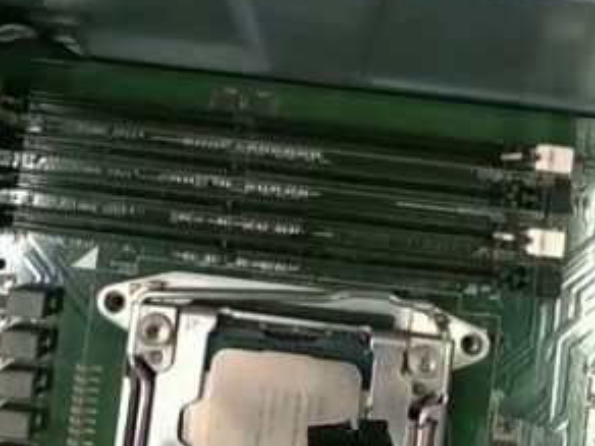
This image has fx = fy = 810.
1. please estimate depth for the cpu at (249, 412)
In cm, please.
20.9
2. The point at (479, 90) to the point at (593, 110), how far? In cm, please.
3.2
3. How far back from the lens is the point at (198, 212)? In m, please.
0.213
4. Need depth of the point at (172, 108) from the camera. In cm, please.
21.3
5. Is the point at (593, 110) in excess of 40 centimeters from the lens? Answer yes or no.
no
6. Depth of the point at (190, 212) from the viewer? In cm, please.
21.4
